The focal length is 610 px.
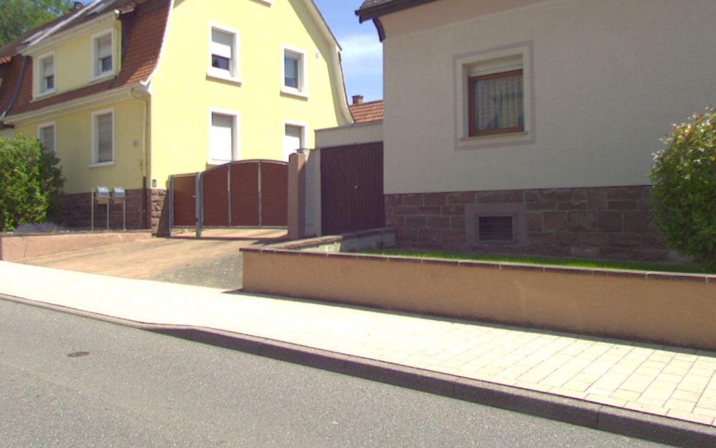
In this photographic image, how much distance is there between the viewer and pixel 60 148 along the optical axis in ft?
64.0

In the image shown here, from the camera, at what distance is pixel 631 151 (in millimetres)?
9427

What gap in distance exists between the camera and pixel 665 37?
30.0ft

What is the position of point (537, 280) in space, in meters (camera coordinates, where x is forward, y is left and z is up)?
(6.46, -1.79, -0.55)

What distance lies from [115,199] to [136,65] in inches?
155

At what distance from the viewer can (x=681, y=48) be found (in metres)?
9.00

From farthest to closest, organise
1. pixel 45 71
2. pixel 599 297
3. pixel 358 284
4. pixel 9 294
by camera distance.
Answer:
pixel 45 71, pixel 9 294, pixel 358 284, pixel 599 297

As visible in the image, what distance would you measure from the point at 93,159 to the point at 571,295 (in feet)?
52.6

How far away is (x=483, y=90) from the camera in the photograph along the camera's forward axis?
11269 mm

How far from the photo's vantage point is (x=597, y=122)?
31.8 feet

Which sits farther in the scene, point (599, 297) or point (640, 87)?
point (640, 87)

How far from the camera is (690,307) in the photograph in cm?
571

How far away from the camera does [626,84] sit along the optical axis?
31.0 ft

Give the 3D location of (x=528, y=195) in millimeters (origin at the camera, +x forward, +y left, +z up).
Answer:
(10343, -2747, 459)

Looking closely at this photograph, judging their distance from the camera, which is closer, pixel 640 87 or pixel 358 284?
pixel 358 284

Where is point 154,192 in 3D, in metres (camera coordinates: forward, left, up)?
(16.56, 5.65, 0.84)

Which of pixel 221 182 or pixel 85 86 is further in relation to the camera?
pixel 85 86

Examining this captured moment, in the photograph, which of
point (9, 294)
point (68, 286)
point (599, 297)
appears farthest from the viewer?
point (68, 286)

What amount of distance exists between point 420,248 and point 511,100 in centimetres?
300

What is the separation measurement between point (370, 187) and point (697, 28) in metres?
6.25

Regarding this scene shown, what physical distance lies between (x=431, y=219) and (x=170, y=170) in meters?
8.86

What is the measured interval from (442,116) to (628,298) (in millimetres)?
5870

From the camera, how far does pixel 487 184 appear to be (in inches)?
423
